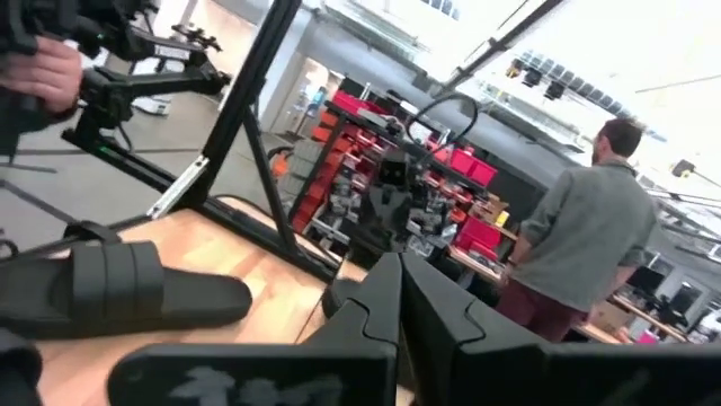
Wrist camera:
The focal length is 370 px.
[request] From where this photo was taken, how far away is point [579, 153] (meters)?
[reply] Estimated at 4.473 meters.
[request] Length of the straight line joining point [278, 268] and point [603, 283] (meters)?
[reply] roughly 1.465 meters
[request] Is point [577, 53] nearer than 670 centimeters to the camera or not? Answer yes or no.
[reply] yes
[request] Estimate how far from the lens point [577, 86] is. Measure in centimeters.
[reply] About 377.3 centimeters.
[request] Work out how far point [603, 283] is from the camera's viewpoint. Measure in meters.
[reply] Estimated at 1.526 meters.
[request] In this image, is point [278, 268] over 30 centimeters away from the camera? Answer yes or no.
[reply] yes
